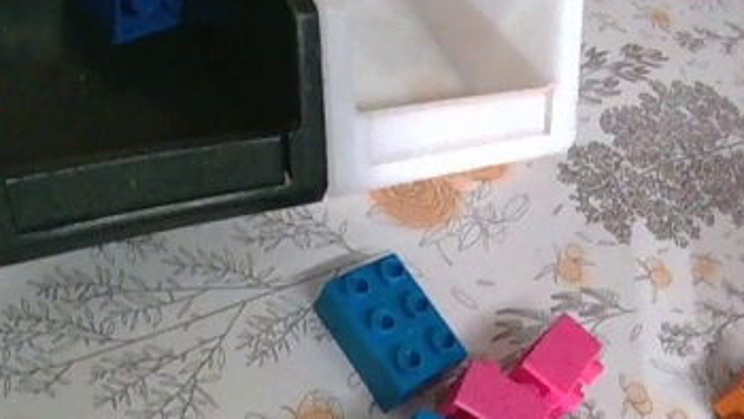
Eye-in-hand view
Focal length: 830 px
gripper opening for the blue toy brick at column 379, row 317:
3.5 centimetres
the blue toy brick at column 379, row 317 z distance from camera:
28.9 centimetres
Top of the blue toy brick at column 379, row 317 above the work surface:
2.3 centimetres
